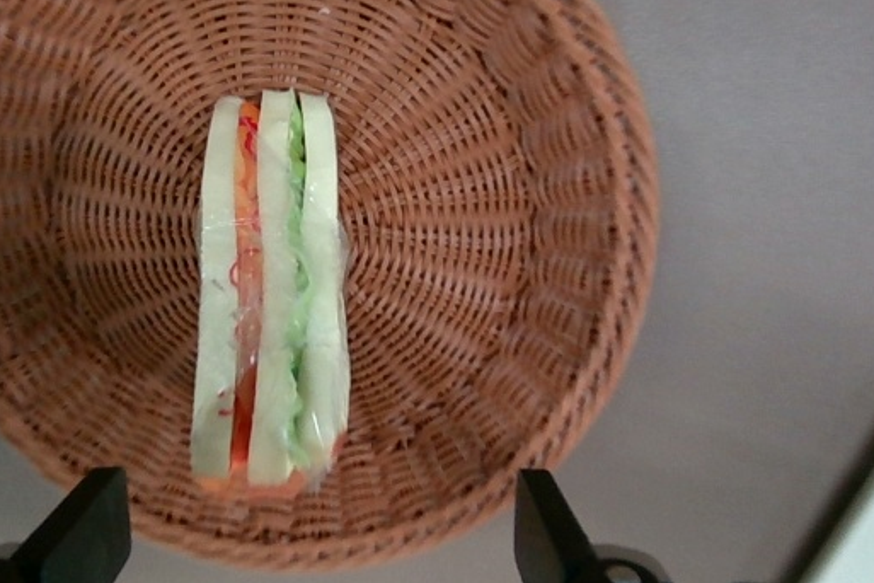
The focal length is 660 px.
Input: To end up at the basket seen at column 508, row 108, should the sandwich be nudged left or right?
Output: right
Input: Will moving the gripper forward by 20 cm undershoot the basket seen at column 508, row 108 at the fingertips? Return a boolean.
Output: False
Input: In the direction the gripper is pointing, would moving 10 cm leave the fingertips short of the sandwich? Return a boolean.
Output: False
